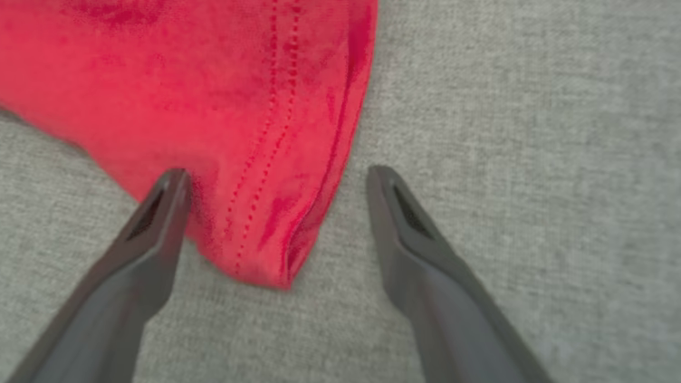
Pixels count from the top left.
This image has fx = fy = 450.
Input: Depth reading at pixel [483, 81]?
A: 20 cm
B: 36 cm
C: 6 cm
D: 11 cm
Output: D
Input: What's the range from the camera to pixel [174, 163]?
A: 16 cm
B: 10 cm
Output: B
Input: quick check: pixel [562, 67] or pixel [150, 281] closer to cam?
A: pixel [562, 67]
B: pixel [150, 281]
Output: B
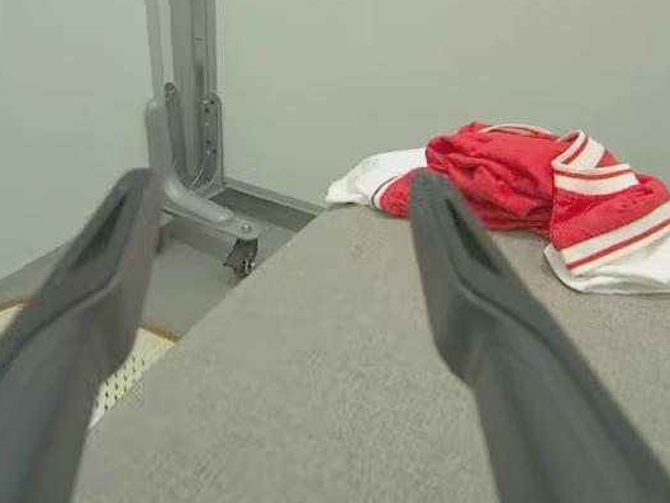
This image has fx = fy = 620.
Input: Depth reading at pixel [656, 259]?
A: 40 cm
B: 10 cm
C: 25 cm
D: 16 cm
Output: A
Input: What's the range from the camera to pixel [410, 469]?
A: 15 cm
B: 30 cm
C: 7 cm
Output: B
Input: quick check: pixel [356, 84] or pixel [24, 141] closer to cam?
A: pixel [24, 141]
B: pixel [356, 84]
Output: A
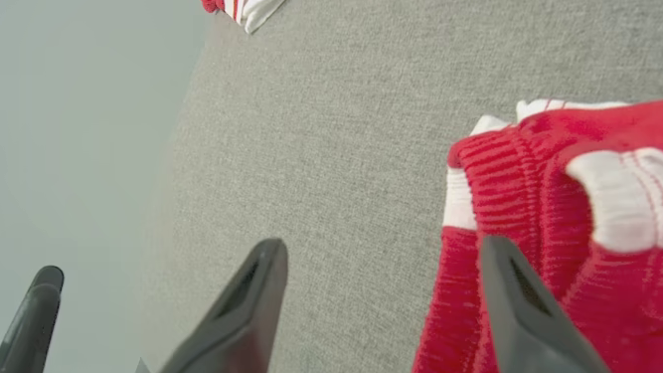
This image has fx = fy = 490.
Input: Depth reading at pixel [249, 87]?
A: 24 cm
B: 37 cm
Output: B
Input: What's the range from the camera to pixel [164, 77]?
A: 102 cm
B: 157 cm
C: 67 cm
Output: A
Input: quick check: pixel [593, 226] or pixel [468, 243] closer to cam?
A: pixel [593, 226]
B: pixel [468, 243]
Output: A
